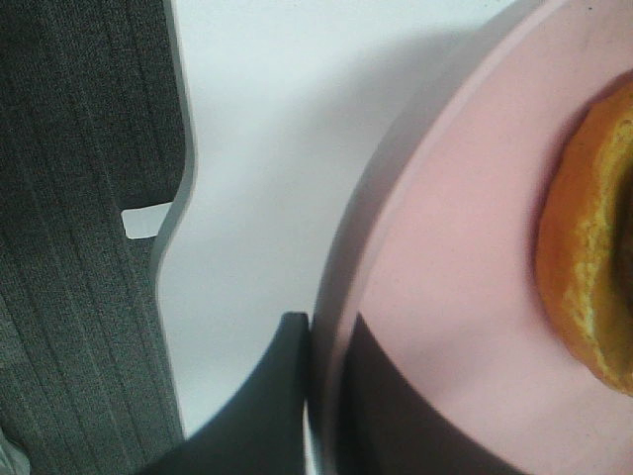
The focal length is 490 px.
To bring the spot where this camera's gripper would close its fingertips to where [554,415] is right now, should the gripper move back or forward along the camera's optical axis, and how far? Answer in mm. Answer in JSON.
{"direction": "forward", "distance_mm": 35}

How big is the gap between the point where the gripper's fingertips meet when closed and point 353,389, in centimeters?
3.8

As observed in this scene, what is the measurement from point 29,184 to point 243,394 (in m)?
0.958

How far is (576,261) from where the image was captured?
13.4cm

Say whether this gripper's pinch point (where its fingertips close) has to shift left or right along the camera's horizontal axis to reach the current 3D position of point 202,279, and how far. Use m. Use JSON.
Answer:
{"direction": "left", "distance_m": 0.049}

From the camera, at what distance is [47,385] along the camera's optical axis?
104.4 centimetres

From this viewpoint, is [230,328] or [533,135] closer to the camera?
[533,135]

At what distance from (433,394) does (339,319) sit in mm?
58

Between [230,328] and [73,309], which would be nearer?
[230,328]

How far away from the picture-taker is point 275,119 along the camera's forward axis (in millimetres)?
197

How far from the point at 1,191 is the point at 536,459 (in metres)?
0.963

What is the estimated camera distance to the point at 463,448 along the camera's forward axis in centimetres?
6.6

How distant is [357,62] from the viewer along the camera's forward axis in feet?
0.662

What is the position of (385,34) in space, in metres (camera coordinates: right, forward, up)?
(0.028, 0.202, 0.075)

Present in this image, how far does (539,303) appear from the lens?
0.148 meters

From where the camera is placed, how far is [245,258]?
21.4 centimetres

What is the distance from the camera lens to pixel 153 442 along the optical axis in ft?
3.958

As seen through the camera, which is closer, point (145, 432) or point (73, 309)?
point (73, 309)

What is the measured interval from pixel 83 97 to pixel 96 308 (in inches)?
16.79

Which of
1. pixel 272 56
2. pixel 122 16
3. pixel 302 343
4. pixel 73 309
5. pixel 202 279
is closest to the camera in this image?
pixel 302 343

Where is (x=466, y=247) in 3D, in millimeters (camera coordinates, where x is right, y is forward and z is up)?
(39, 128, -8)

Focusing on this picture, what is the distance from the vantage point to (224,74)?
0.183 meters

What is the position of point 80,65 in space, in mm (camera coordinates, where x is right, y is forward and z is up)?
(-401, 848, 259)

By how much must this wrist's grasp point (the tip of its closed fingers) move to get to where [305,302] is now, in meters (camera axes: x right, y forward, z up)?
(-0.006, 0.114, -0.009)

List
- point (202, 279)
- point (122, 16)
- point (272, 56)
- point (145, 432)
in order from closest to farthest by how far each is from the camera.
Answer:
point (272, 56) → point (202, 279) → point (122, 16) → point (145, 432)

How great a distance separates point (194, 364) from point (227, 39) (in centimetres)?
14.0

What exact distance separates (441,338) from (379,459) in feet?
0.238
